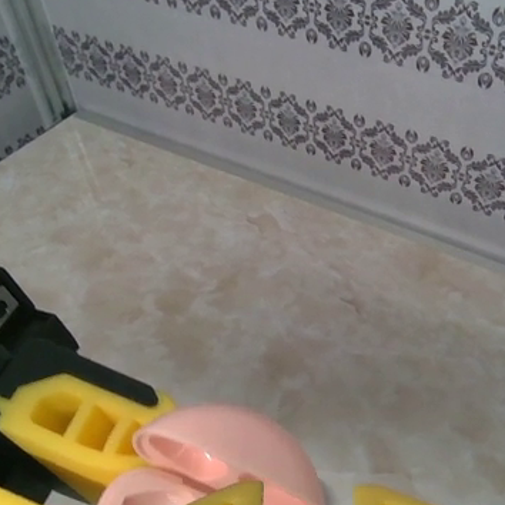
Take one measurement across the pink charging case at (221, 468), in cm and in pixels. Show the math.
True size ≈ 4.4 cm
Opposite edges: (124, 474), (312, 463)
Apparent size = √((312 − 124)² + (474 − 463)²) = 188 px
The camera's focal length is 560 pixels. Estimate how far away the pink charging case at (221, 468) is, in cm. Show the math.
Depth = focal length × true size / apparent size = 560 × 4.4 / 188 = 13.1 cm
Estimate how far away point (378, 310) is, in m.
0.555
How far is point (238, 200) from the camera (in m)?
0.668
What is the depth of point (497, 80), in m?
0.495
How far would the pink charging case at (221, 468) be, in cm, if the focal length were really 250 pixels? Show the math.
Depth = focal length × true size / apparent size = 250 × 4.4 / 188 = 5.9 cm
